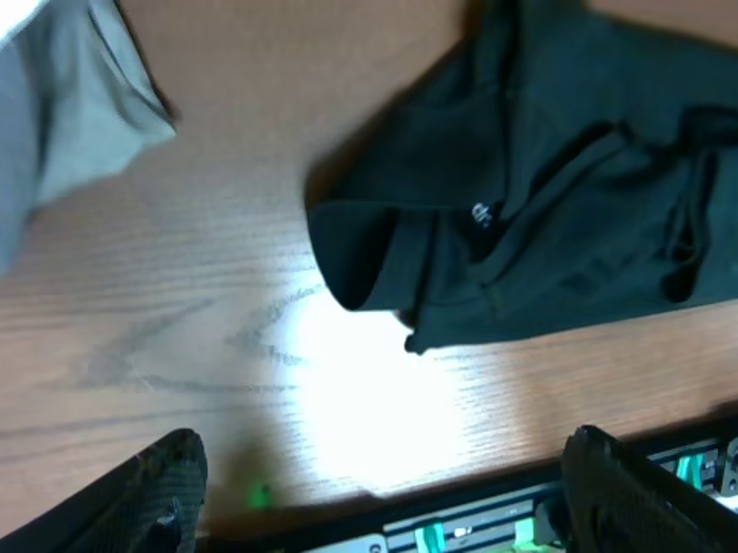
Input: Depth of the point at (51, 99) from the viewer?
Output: 24.2cm.
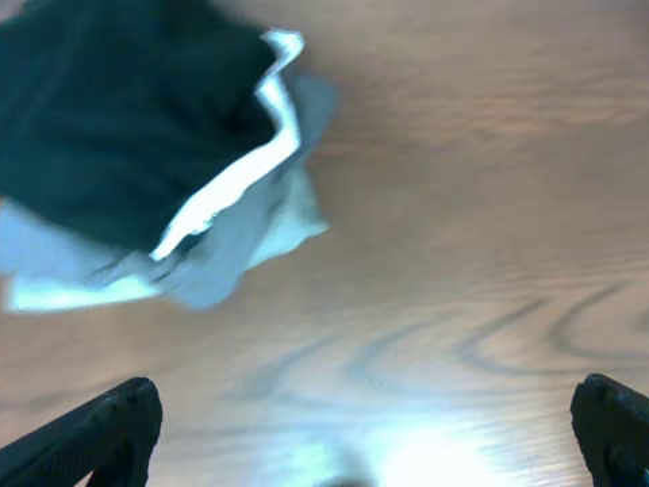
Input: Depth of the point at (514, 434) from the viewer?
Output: 41.1cm.
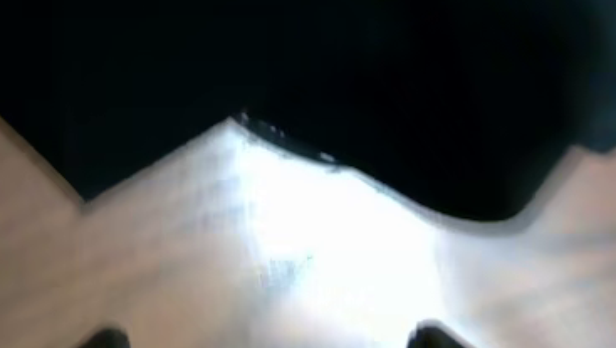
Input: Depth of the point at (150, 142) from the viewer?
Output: 13.9cm.
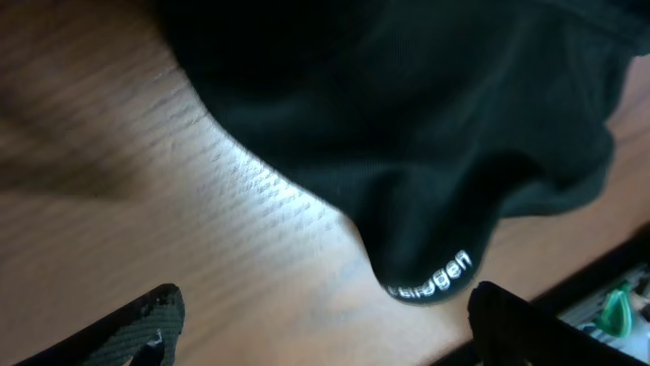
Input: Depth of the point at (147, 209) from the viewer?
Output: 11.3cm.
